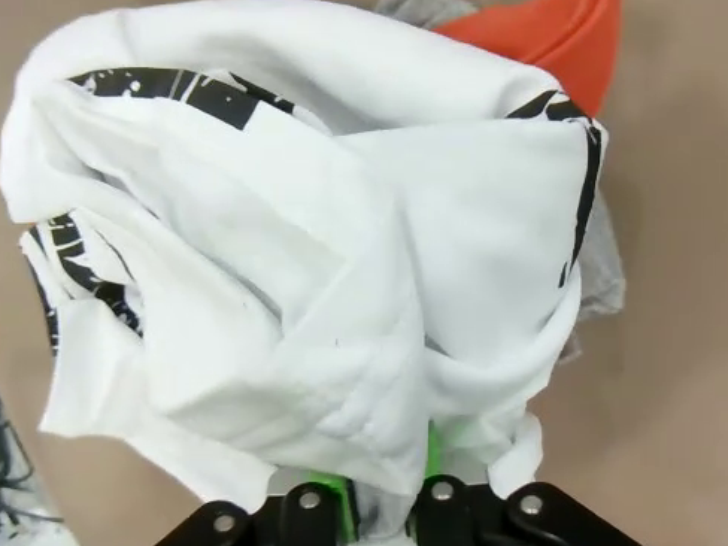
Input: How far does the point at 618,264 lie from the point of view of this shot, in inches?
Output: 8.5 inches.
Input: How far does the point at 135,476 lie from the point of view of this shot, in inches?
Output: 14.5 inches.
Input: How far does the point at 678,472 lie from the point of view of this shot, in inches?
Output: 10.4 inches.
